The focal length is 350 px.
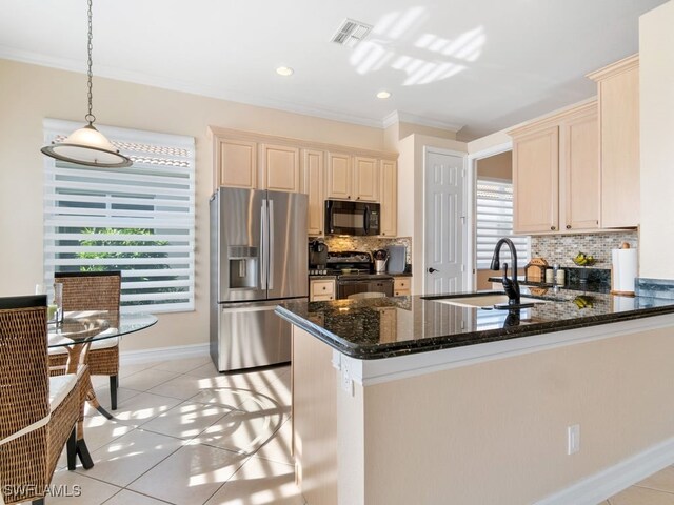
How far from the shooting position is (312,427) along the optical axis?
1.54 metres

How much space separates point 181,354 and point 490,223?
4.99 metres

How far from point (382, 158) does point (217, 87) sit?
2.19 m

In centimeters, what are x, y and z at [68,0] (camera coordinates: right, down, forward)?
(-200, -189, 264)

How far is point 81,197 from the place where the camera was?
11.6 ft

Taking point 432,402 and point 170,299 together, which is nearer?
point 432,402

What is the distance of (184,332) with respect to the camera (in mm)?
3992

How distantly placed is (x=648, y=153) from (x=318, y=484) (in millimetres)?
2685

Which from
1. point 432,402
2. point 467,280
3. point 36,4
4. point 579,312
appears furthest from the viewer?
point 467,280

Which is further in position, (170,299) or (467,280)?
(467,280)

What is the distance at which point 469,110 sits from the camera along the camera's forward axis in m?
4.72

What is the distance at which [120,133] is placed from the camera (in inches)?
145

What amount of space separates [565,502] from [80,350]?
2675 mm

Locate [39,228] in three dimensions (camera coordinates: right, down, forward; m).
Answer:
(-2.85, -0.23, 3.39)

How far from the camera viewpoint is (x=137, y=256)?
3789mm

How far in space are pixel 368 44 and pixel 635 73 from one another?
2059mm

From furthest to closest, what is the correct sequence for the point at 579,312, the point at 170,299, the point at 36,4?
the point at 170,299
the point at 36,4
the point at 579,312

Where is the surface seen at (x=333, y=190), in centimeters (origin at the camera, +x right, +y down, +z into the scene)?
(-5, -77, 439)

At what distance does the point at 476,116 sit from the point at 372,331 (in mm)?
4661

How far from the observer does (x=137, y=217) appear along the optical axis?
3.78 m

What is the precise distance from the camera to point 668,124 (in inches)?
83.7

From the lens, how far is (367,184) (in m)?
4.63

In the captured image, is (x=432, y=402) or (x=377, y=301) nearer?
(x=432, y=402)
